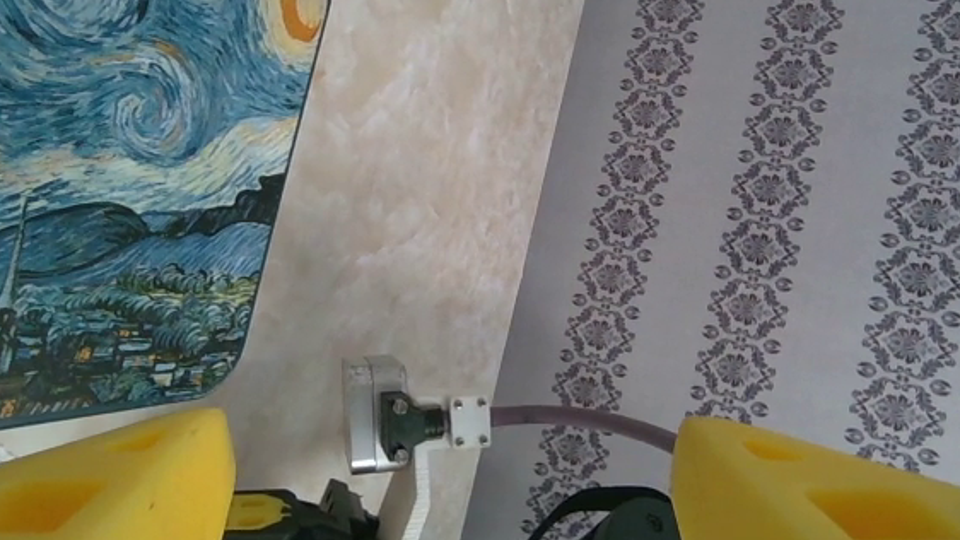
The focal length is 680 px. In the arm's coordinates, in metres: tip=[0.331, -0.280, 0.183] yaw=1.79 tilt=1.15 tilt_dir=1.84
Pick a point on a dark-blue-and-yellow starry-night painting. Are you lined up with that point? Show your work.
Dark-blue-and-yellow starry-night painting: at (120, 11)
Where the gripper would land if lowered straight down: (21, 298)
Gap right in the picture ≈ 0.034 m
Gap up in the picture ≈ 0.050 m
Picture right, in the arm's axes = (cos(yaw), sin(yaw)) = (cos(1.79), sin(1.79)) = (-0.217, 0.976)
Picture up, in the arm's axes = (-sin(yaw), cos(yaw)) = (-0.976, -0.217)
Move = gap right × picture right + gap up × picture up = 0.034 × (-0.217, 0.976) + 0.050 × (-0.976, -0.217) = (-0.056, 0.022) m
Goal = tip + move = (0.331, -0.280) + (-0.056, 0.022) = (0.275, -0.258) m
Distance to move = √((-0.056)² + 0.022²) = 0.060 m
Lined up (within 0.02 m)? 0.060 ≥ 0.02, so no
